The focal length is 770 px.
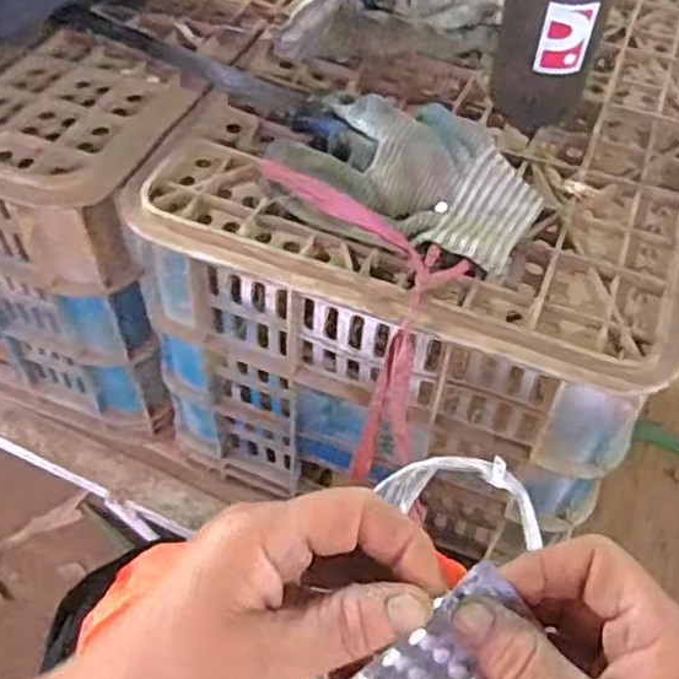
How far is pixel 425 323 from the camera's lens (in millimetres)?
424

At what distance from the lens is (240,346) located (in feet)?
1.707

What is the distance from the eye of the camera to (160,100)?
54.8cm

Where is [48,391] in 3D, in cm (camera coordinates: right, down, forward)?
(-25.4, 4.7, 68.9)

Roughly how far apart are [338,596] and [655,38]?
576mm

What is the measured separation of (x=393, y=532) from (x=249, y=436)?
13.46 inches

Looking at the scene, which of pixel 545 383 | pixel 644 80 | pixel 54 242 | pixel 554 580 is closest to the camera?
pixel 554 580

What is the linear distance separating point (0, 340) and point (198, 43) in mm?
293

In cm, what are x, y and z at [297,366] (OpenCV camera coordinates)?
(-2.6, 1.9, 51.2)

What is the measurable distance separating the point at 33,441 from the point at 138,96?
332 mm

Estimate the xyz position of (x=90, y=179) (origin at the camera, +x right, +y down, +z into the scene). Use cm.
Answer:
(-15.5, -9.9, 49.5)

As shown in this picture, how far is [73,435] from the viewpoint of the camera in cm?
69.6

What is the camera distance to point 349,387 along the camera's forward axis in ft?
1.659

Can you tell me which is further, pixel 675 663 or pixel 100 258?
pixel 100 258

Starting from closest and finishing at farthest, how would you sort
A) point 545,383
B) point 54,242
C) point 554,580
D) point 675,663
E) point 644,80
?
1. point 675,663
2. point 554,580
3. point 545,383
4. point 54,242
5. point 644,80

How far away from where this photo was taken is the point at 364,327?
45.8cm

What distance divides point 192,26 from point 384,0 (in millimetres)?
148

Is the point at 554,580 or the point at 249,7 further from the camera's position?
the point at 249,7

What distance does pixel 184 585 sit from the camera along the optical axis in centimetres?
25.1

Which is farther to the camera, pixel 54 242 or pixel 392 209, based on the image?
pixel 54 242

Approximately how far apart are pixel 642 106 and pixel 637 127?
1.16 inches

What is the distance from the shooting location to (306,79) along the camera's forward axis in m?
0.565

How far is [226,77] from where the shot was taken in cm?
55.6
